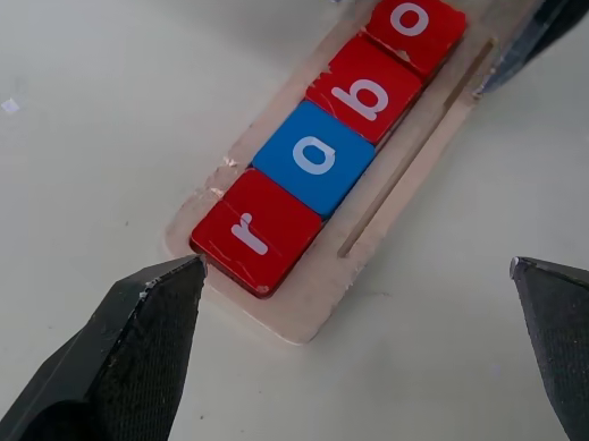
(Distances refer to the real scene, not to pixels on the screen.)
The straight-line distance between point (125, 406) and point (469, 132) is 146 mm.
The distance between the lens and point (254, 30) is 170 mm.
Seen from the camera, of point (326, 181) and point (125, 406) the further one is point (326, 181).
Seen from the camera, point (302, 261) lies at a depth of 143 mm.
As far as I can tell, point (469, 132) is 163 mm from the camera.
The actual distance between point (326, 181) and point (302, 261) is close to 27 mm.
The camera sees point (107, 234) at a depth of 147 mm.
